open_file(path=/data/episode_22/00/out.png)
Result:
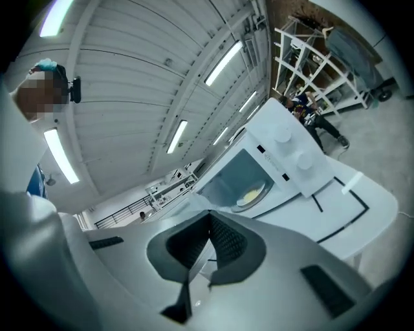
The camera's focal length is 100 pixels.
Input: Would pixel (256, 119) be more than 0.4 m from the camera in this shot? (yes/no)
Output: no
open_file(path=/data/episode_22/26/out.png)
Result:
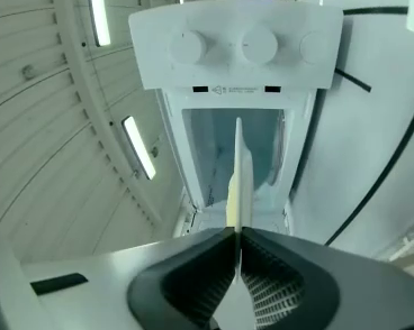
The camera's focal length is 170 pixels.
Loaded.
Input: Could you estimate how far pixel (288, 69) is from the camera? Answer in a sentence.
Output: It's 0.16 m away.
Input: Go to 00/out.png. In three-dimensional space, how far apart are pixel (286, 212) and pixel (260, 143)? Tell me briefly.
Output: Roughly 0.20 m.
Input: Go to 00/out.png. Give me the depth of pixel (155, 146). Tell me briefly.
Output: 2.77 m from the camera.
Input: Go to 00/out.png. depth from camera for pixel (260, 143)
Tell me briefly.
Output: Roughly 0.23 m.
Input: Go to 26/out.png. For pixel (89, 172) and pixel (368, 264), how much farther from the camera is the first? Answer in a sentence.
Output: Pixel (89, 172) is 2.07 m farther back.
